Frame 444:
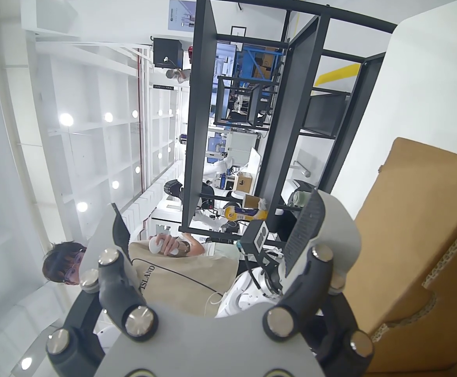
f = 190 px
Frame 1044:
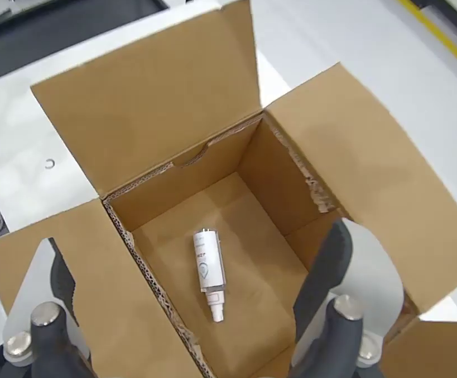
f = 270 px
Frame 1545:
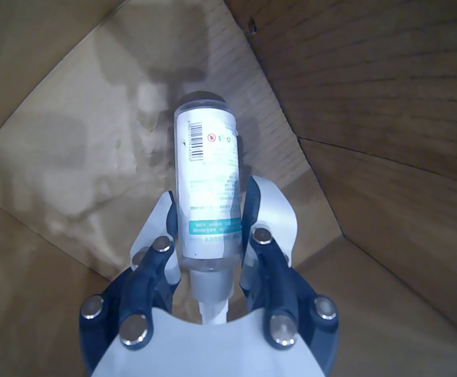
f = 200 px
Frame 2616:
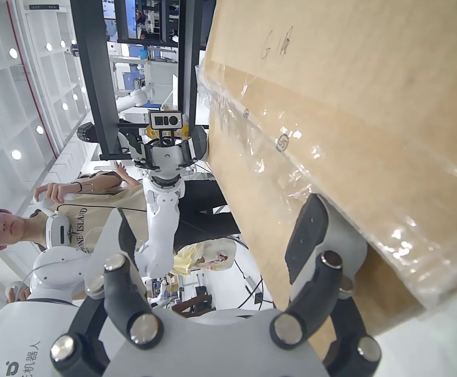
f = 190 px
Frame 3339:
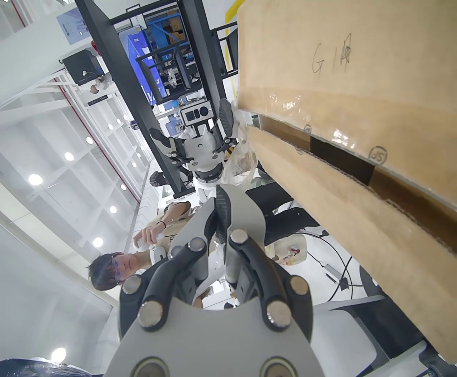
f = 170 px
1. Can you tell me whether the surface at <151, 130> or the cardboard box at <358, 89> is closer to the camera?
cardboard box at <358, 89>
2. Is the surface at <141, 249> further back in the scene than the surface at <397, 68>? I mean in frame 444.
Yes
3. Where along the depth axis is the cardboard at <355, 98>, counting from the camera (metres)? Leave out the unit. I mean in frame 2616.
0.086
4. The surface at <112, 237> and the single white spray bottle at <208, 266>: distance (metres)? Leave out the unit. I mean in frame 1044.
0.162
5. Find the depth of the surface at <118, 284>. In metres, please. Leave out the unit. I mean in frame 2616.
0.068
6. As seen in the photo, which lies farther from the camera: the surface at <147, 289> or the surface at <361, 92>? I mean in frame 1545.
surface at <361, 92>
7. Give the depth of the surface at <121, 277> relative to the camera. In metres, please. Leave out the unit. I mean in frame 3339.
0.901
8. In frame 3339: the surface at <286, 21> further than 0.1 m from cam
Yes
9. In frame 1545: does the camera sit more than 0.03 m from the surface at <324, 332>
Yes
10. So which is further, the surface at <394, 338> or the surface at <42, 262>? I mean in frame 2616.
surface at <42, 262>
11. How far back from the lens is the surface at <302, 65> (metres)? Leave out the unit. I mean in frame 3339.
0.130
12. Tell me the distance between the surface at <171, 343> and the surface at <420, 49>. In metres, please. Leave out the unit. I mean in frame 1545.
0.142
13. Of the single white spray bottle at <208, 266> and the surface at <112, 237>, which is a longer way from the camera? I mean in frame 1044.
single white spray bottle at <208, 266>
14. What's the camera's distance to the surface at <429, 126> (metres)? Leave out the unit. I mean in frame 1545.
0.090
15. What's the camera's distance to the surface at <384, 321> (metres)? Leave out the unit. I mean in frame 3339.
0.619
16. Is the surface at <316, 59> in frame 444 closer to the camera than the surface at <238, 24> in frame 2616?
No
